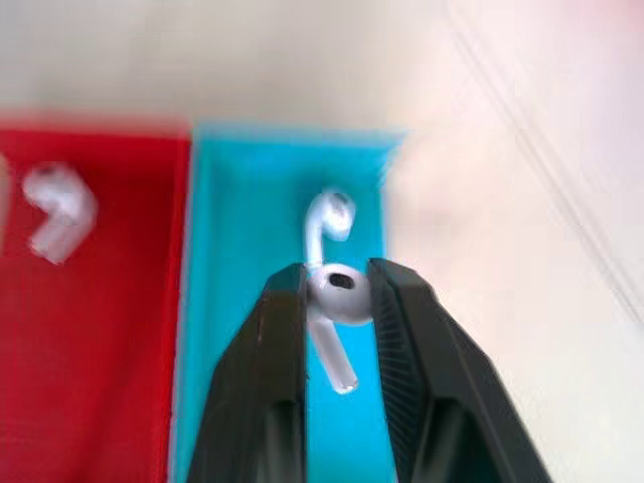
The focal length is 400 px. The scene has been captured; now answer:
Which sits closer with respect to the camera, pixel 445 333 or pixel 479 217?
pixel 445 333

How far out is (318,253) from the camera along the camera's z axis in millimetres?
156

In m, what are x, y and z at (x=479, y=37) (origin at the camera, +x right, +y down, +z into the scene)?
(0.088, -0.109, 0.212)

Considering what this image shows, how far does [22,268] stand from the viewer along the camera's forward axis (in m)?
0.156

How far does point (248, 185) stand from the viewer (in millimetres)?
162

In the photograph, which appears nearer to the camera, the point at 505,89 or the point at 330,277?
the point at 330,277

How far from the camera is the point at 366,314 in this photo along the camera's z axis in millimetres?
94

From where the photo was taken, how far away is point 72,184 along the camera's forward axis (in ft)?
0.511

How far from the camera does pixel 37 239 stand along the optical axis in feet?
0.515

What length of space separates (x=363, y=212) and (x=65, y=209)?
12.1 cm

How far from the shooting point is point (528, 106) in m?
0.208

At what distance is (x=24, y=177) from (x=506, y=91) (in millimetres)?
230

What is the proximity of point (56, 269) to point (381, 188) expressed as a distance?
138 mm

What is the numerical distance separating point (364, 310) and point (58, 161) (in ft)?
0.459

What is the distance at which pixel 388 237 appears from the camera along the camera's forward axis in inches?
6.97

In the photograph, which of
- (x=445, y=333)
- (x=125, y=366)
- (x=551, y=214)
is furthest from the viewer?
(x=551, y=214)

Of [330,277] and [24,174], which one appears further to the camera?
[24,174]

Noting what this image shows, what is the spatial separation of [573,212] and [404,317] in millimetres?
175

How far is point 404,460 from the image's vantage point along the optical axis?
2.71 inches

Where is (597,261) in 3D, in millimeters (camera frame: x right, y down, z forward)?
(141, 11, 196)

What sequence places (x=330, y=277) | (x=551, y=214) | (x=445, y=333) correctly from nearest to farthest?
(x=445, y=333)
(x=330, y=277)
(x=551, y=214)

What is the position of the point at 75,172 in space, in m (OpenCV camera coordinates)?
(-0.099, -0.028, 0.162)

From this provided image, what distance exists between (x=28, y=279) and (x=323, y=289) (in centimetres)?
13.1
